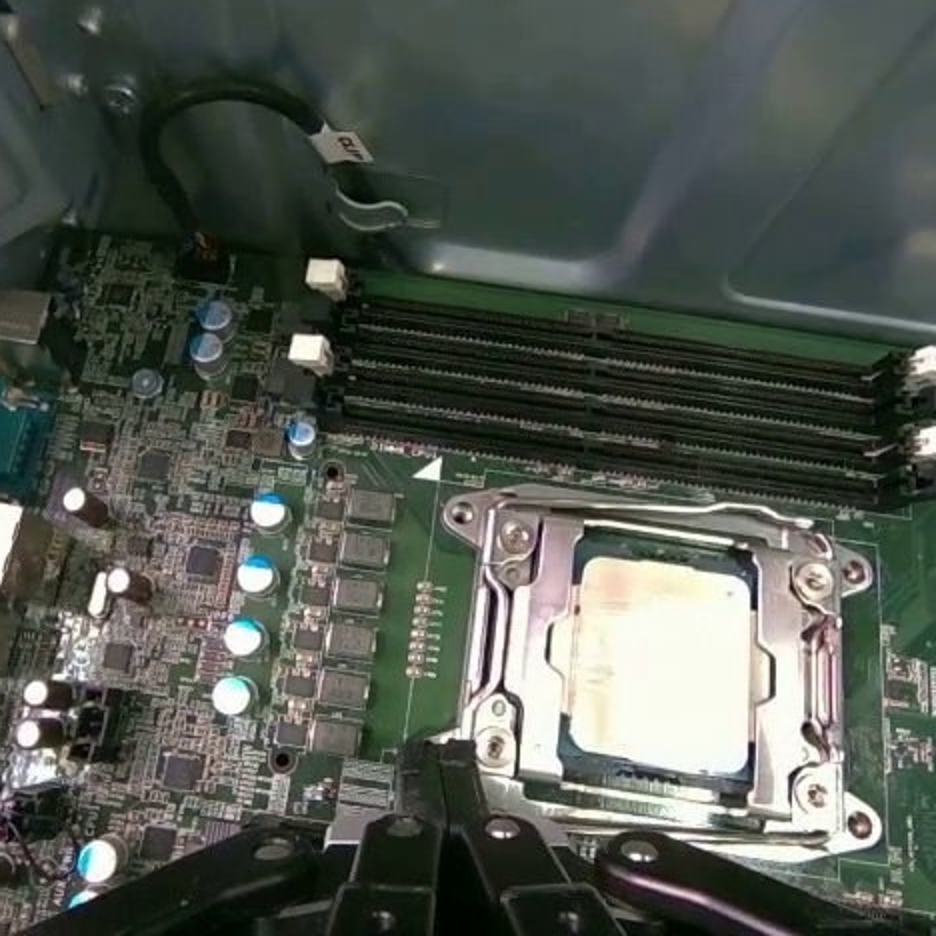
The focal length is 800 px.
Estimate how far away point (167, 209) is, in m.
0.194
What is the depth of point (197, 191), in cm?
18.9
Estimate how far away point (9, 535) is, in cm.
15.8
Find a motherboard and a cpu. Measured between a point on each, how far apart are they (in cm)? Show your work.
Motherboard: pixel (155, 579), depth ≈ 18.5 cm
Cpu: pixel (663, 667), depth ≈ 17.4 cm
Offset across the image ≈ 11.7 cm
Depth offset = 18.5 − 17.4 = 1.1 cm
Distance = √(offset across the image² + depth offset²) = √(11.7² + 1.1²) = 11.8 cm
